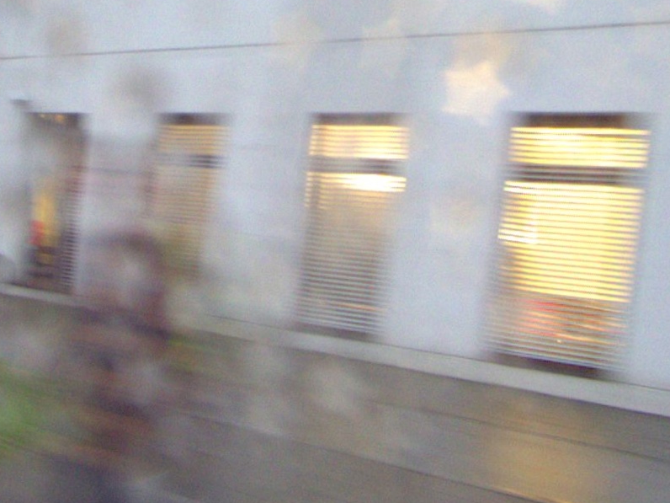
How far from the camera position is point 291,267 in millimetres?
11750

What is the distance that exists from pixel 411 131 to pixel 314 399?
4.45m

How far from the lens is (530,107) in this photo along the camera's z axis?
10.7m

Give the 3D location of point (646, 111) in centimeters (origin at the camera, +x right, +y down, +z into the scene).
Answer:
(336, -150, 1028)

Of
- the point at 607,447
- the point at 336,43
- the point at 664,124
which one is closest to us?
the point at 336,43

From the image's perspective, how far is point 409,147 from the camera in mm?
11210

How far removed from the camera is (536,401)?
9764 millimetres

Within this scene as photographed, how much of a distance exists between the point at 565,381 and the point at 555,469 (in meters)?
4.05

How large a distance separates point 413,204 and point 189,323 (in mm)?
8859

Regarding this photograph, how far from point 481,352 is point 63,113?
7712 mm

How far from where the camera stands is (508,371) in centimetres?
1059

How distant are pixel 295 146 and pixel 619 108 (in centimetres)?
398

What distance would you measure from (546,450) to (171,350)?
5.33 meters

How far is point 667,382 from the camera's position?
998 centimetres

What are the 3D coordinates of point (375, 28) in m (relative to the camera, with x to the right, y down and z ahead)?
(0.09, -0.55, 2.22)

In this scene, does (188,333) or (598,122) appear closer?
(188,333)

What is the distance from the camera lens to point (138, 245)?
2.50m

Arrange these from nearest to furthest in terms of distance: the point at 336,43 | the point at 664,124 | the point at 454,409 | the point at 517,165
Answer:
1. the point at 336,43
2. the point at 454,409
3. the point at 664,124
4. the point at 517,165

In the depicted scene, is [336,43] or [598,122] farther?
[598,122]

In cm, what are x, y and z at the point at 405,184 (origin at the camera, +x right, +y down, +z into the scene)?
(85, -84, 1114)

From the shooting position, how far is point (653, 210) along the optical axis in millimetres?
10163

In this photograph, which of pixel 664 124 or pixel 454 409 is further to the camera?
pixel 664 124

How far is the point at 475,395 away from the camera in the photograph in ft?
31.5
